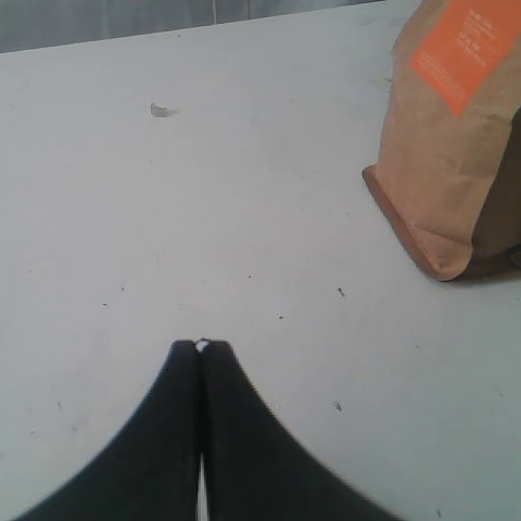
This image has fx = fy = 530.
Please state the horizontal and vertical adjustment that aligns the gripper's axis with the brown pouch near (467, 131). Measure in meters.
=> 0.135 right and 0.026 up
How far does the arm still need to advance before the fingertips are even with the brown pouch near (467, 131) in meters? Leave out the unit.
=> 0.170
